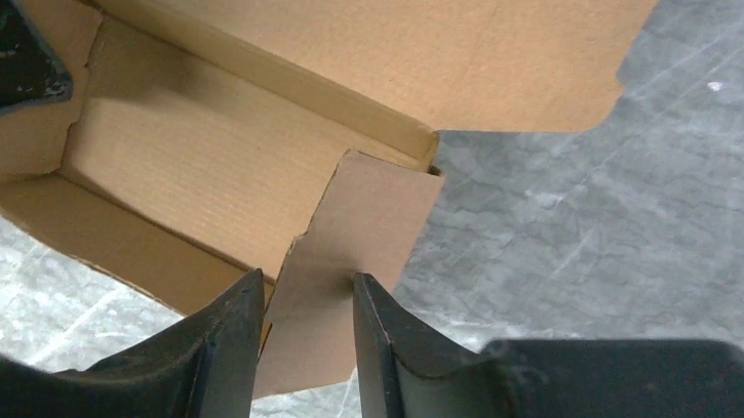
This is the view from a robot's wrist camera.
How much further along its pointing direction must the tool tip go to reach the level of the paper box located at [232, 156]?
0.090 m.
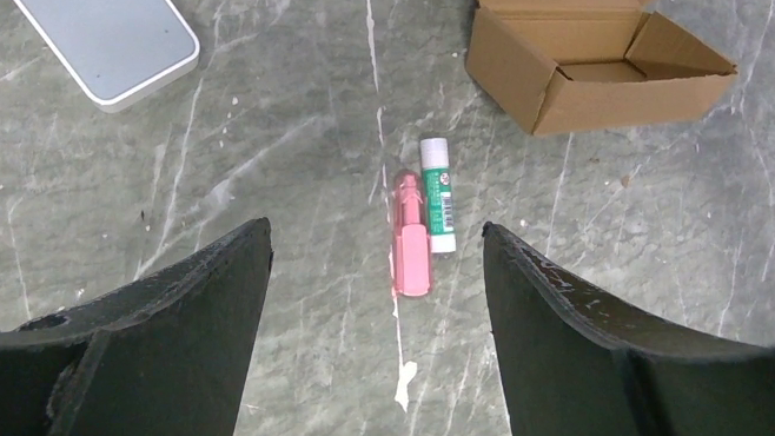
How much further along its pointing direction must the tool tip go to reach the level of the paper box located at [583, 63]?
0.279 m.
